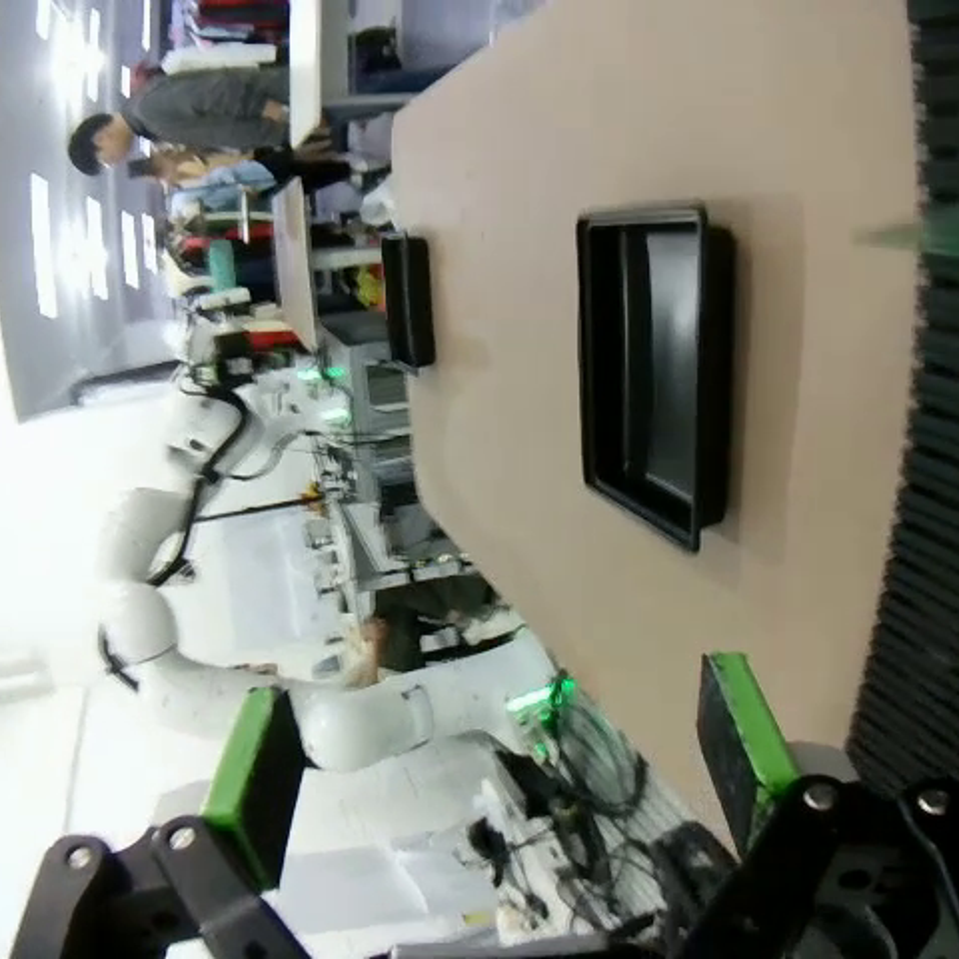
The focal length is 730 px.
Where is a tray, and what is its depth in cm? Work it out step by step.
Pixel: (656, 268)
Edges: (654, 209), (663, 534)
Apparent span = √((663 - 654)² + (534 - 209)²) = 325 px
Physical span ≈ 19.5 cm
Distance = focal length × physical span / apparent span = 730 × 19.5 / 325 = 43.8 cm
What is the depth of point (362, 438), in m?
2.628
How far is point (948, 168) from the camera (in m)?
0.213
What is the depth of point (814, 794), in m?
0.094
